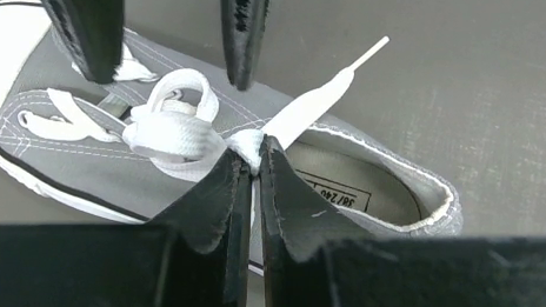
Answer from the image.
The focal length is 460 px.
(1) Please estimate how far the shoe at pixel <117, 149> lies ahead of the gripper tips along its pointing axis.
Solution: ~1.0 inches
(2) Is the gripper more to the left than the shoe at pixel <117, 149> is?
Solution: no
